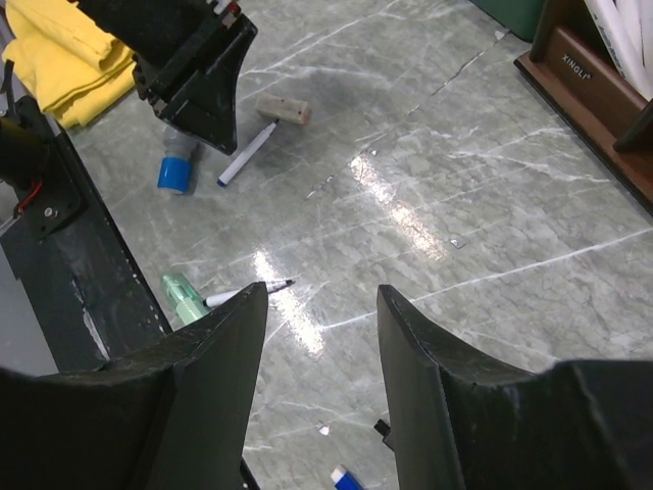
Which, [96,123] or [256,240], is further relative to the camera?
[96,123]

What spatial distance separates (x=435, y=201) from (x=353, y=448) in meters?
0.214

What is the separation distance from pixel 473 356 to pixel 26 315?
507mm

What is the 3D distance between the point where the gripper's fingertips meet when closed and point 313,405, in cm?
21.8

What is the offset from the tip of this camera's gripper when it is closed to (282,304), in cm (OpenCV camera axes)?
(-4.1, 3.7, 21.2)

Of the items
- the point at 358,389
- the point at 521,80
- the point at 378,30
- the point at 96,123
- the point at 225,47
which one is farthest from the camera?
the point at 96,123

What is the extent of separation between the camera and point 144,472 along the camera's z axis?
0.063m

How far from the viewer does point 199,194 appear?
41.4 centimetres

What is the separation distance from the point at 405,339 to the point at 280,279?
0.284 meters

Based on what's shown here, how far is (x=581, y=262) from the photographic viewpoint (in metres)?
0.307

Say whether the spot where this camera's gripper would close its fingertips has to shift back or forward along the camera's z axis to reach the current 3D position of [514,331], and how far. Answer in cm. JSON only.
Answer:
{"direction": "forward", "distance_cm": 15.8}

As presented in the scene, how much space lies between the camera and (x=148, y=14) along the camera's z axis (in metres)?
0.265

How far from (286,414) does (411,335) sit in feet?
0.916

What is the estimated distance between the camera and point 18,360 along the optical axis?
420mm

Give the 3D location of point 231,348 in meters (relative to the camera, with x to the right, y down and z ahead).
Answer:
(-0.026, 0.027, 0.101)

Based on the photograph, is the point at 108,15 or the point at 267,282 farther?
the point at 267,282

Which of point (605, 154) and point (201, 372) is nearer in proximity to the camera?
point (201, 372)

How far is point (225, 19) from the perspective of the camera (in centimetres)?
28.1

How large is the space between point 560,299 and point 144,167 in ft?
1.397

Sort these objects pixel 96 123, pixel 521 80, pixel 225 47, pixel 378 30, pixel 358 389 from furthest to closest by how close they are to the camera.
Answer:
pixel 96 123
pixel 378 30
pixel 521 80
pixel 358 389
pixel 225 47

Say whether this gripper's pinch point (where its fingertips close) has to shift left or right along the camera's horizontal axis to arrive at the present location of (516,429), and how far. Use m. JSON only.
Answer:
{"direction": "right", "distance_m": 0.025}

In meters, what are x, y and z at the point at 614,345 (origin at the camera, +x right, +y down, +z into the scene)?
(0.204, 0.075, 0.289)

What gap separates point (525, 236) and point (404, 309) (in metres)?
0.249

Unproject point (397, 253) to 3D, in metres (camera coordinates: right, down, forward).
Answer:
(0.054, 0.009, 0.346)

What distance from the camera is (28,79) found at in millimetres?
500

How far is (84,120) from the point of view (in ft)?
1.543

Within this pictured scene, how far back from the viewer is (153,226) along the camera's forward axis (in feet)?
1.375
